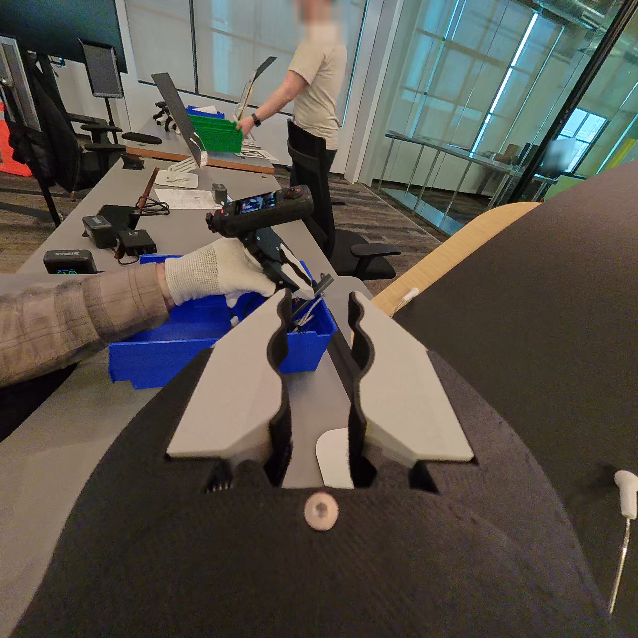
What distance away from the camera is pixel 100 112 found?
11.873 ft

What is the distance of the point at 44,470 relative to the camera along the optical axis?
29.3 cm

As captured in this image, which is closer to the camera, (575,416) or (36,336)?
(575,416)

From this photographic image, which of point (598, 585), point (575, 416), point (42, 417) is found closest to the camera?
point (598, 585)

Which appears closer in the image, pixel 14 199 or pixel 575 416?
pixel 575 416

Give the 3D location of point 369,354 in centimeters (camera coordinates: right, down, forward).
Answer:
(1.7, 1.2, 9.3)

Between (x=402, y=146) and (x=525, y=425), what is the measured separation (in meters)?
5.643

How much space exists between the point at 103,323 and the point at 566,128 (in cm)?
632.0

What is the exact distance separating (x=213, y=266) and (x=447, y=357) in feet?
0.933

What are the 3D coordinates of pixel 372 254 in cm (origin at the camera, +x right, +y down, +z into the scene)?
(23.2, -28.1, 120.3)

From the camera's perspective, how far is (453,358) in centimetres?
23.8

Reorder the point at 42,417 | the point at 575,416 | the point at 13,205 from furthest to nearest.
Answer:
the point at 13,205 → the point at 42,417 → the point at 575,416

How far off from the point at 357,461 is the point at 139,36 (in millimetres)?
5308

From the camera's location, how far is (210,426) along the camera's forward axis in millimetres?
68

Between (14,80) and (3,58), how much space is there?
3.06 inches

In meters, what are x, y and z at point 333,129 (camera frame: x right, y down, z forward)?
(0.099, -1.281, 1.880)

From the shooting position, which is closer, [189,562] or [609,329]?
[189,562]

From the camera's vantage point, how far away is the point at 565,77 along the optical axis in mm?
4670

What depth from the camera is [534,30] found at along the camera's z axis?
14.163 feet

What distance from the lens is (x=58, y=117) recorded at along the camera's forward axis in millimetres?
1535

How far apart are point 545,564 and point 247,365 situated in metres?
0.077

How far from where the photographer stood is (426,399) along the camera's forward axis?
7.6 cm

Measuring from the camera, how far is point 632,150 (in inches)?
155.53
